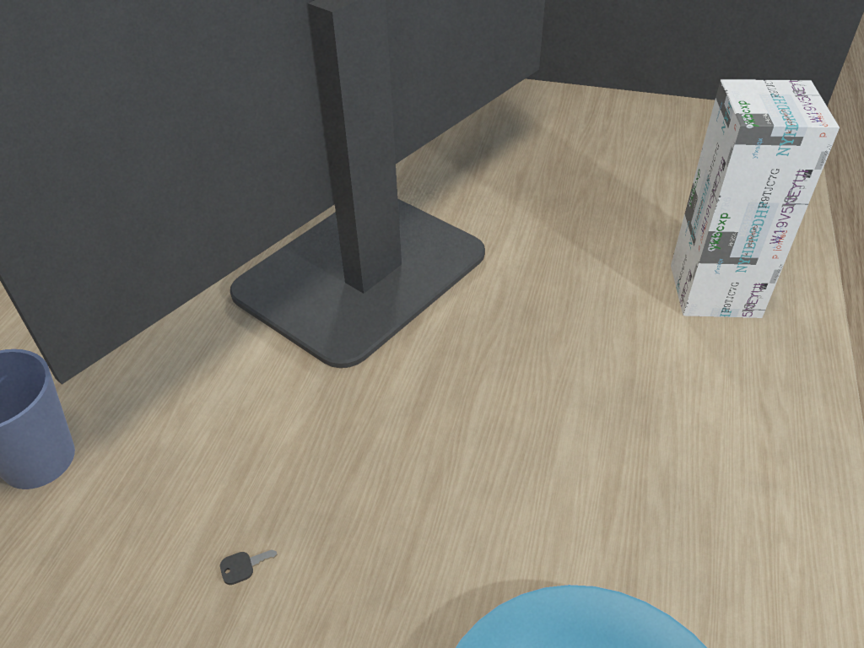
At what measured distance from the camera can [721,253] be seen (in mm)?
655

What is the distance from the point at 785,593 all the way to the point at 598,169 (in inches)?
20.40

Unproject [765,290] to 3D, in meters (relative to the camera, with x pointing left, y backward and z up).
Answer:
(-0.300, -0.682, 0.030)

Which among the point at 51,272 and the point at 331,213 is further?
the point at 331,213

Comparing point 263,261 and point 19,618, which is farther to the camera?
point 263,261

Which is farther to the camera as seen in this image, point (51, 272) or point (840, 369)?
point (840, 369)

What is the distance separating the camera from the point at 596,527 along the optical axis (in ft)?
1.828

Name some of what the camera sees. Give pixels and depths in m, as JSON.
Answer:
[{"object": "key", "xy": [242, 565], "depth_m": 0.538}, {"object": "monitor", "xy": [236, 160], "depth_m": 0.563}]

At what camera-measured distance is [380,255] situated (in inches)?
28.27

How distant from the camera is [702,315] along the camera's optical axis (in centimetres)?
70.9

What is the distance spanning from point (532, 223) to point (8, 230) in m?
0.514

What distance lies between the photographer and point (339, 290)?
0.730 metres

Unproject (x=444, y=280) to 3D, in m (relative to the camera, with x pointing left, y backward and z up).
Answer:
(-0.012, -0.737, 0.042)

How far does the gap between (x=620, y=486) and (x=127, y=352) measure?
446 mm

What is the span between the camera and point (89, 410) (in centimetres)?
64.4

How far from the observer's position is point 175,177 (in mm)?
526

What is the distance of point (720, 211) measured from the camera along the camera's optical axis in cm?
62.4

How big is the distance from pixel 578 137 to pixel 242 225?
49.3cm
